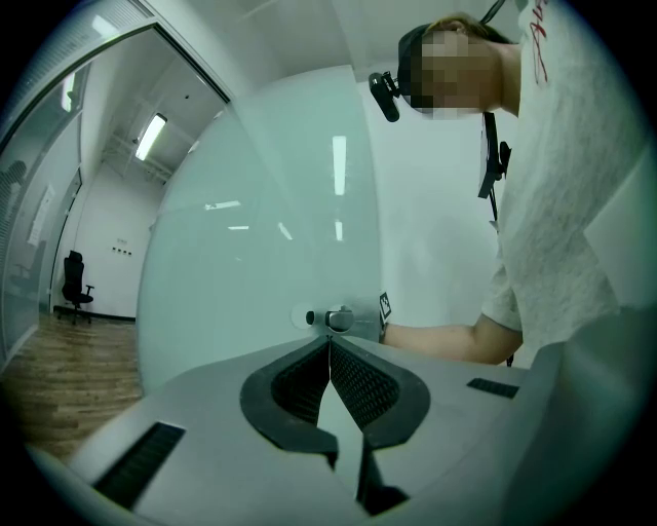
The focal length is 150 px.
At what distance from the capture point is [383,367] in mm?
67

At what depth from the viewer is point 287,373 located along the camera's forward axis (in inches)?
2.67
